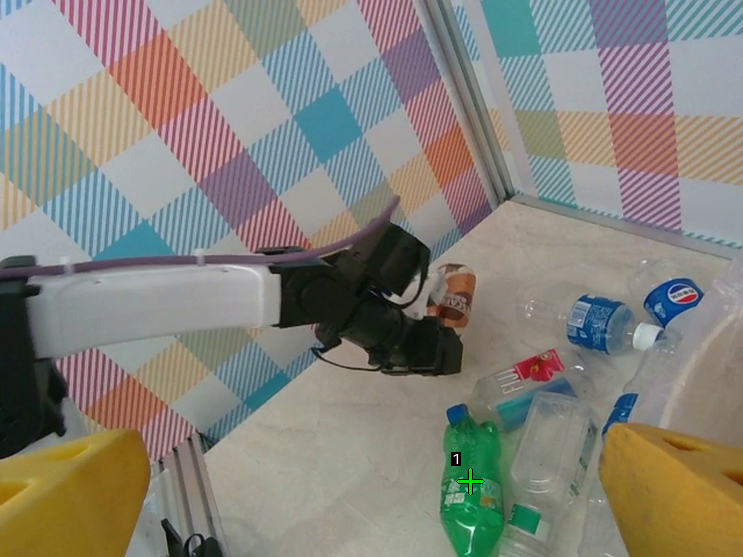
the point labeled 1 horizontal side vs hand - right
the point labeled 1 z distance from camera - 44 cm
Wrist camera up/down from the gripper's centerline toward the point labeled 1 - down
